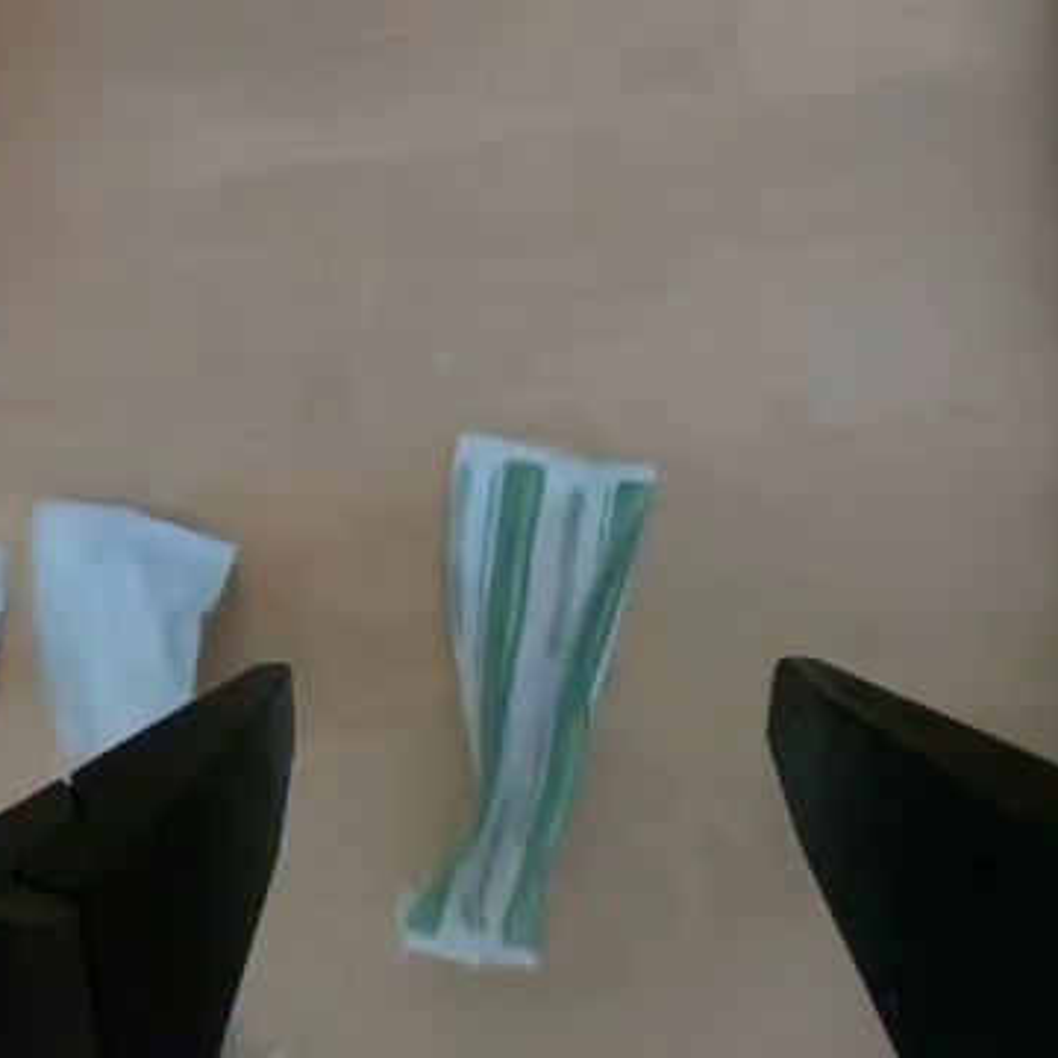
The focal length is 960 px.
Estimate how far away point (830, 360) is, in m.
0.16
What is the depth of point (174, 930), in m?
0.07
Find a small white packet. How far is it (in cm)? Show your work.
Pixel: (116, 621)
Edges: (39, 634), (204, 634)
Apparent span = 204 - 39 = 165 px
Real span ≈ 2.9 cm
Depth = focal length × real span / apparent span = 960 × 2.9 / 165 = 16.9 cm
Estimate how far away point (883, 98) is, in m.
0.15
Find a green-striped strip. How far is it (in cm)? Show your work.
Pixel: (527, 683)
Edges: (464, 962), (558, 454)
Apparent span = √((558 - 464)² + (962 - 454)²) = 517 px
Real span ≈ 9.2 cm
Depth = focal length × real span / apparent span = 960 × 9.2 / 517 = 17.1 cm
